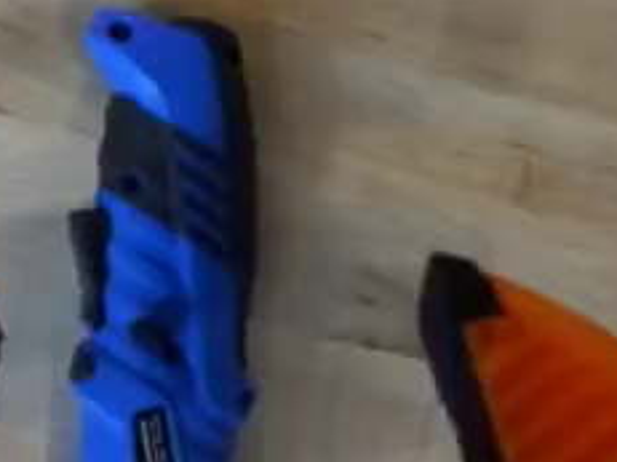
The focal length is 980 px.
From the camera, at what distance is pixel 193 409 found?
277 millimetres

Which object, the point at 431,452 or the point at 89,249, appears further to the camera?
the point at 431,452

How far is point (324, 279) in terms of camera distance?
328mm

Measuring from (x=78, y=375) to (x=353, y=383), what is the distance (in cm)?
10.0

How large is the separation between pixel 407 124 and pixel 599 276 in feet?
0.295

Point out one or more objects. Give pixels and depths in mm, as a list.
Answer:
- screwdriver [158, 332]: 273 mm

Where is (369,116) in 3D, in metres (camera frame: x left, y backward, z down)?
(-0.019, -0.331, -0.038)

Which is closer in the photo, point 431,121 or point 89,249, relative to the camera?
point 89,249

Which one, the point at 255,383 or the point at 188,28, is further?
the point at 255,383

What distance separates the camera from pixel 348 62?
32.8cm

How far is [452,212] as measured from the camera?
341 millimetres

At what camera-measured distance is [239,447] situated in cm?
32.1

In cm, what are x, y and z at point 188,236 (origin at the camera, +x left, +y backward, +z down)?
(3.4, -27.6, 0.2)

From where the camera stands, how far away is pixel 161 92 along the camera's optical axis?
0.905 ft

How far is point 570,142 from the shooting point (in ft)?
1.160

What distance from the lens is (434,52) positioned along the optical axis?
1.106 ft

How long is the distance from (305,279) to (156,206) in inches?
2.74

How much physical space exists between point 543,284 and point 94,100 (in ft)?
0.547
